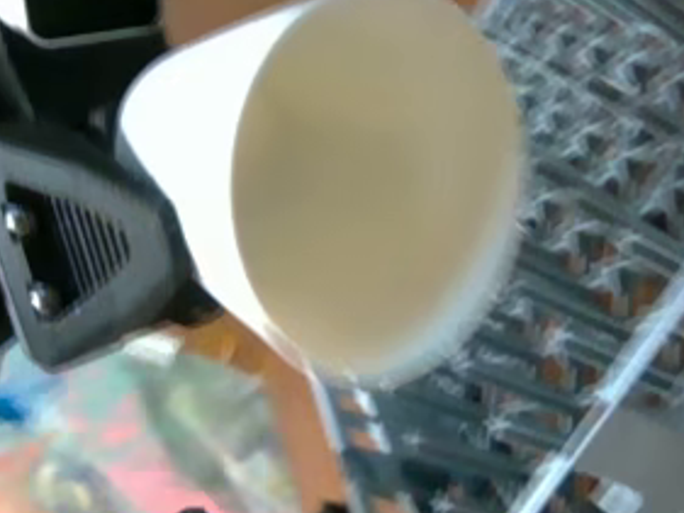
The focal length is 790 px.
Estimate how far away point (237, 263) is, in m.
0.139
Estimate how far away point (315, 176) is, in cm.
14.5
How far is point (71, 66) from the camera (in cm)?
22.6
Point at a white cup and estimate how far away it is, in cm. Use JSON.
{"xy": [322, 127], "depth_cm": 14.4}
